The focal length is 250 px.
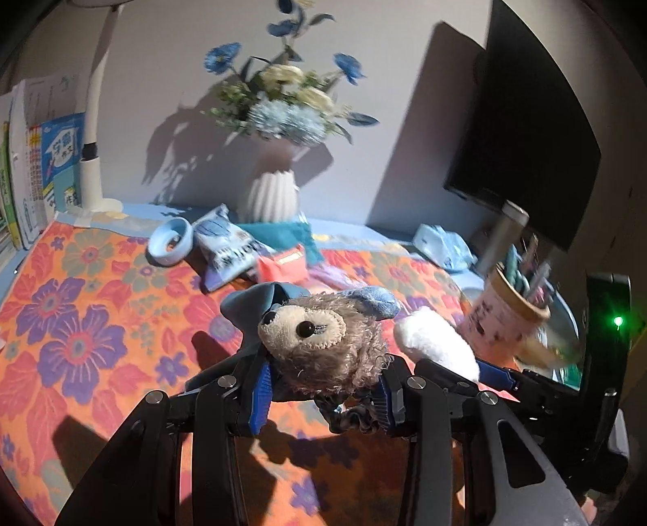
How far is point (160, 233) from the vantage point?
0.29 m

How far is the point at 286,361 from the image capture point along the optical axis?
0.09 m

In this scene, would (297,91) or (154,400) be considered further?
(297,91)

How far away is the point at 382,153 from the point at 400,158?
1.83 inches

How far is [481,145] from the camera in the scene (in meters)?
0.41

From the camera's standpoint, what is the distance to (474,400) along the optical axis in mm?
64

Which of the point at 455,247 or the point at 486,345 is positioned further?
the point at 455,247

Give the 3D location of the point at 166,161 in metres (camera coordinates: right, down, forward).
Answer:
(-0.307, -0.202, 0.392)

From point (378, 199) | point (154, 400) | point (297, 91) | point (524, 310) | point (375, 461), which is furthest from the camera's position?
point (378, 199)

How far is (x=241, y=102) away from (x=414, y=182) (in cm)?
41.6

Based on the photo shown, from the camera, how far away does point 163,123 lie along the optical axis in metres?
0.35

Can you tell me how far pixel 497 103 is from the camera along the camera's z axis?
350 millimetres

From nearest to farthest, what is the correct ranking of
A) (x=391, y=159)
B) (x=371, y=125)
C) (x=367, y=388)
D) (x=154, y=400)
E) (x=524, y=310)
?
(x=154, y=400)
(x=367, y=388)
(x=524, y=310)
(x=371, y=125)
(x=391, y=159)

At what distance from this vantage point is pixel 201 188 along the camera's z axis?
1.462ft

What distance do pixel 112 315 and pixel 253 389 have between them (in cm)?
23.3

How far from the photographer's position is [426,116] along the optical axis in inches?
17.84

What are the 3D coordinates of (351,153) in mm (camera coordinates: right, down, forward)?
(57, -224, 477)

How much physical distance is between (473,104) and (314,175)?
14.69 inches

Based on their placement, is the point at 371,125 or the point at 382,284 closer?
the point at 382,284

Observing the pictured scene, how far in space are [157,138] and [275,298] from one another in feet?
1.49

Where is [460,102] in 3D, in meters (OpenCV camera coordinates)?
(0.326, -0.384, 0.439)

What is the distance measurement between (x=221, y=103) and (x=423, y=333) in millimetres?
470

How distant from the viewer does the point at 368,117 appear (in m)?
0.40
